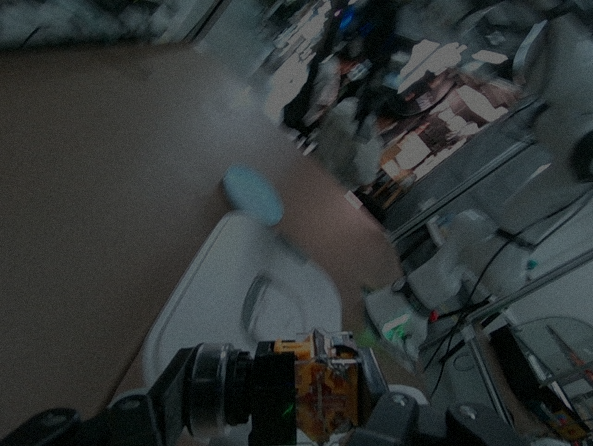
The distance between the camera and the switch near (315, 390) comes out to 0.132 metres.
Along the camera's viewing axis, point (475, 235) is 0.863 metres out.
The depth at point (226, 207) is 0.832 metres.
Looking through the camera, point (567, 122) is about 0.638 metres away.
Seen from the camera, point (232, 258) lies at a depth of 0.685 metres.
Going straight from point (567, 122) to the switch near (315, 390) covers 0.736 metres.
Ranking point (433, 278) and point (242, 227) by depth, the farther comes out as point (433, 278).
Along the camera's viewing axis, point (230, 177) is 0.876 metres out.
